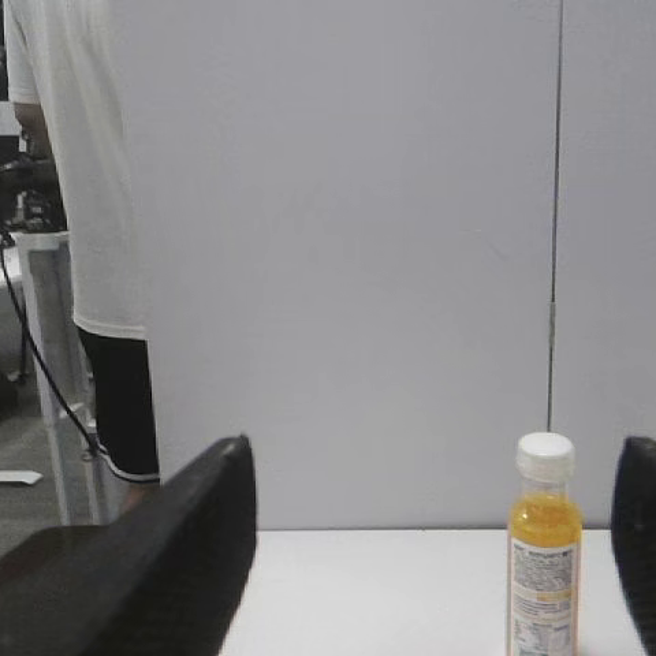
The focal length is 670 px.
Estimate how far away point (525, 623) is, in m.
0.433
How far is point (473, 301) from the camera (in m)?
0.586
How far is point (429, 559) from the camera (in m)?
0.584
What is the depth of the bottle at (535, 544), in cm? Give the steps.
Actual size ≈ 4.4 cm
Edge pixels: (508, 544), (578, 545)
Size in the image = √((578 − 508)² + (545 − 544)²) = 70 px
Depth = focal length × actual size / size in the image = 670 × 4.4 / 70 = 42.1 cm
